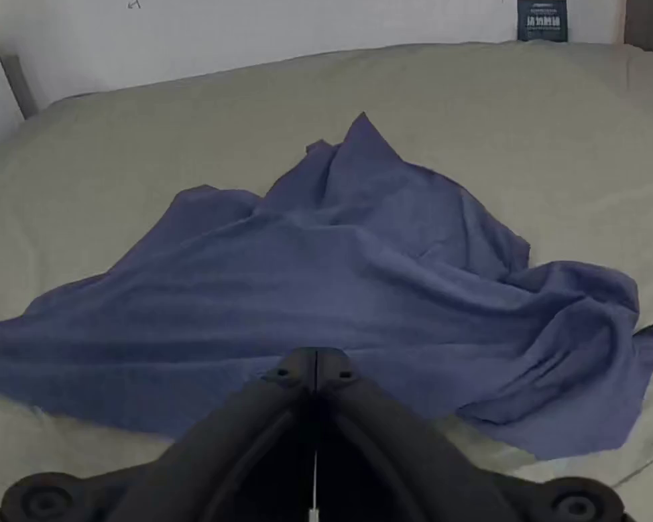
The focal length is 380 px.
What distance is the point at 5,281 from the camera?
1.341 feet

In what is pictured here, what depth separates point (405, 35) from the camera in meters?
0.977

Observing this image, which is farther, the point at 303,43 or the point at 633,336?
the point at 303,43

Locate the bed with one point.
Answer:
[549, 118]

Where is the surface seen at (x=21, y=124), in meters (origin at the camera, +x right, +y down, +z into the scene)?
(-1.056, -0.415, 0.973)

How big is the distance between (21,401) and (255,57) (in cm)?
105.0

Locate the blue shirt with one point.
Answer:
[338, 282]

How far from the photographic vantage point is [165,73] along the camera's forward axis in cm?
102.6

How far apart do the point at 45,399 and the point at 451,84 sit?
31.52 inches

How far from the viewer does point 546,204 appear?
15.23 inches

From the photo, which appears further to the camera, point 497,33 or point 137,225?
point 497,33

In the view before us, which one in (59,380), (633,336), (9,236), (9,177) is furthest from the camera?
(9,177)

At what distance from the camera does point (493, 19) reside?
0.935m

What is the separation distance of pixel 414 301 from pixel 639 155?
1.383ft

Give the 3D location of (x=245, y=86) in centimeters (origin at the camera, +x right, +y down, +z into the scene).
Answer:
(-19.2, -40.5, 81.5)

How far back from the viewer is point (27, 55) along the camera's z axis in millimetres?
921

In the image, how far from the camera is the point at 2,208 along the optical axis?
0.557 metres

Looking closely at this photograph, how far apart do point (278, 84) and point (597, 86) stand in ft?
2.268

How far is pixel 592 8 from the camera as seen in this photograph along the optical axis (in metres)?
0.873
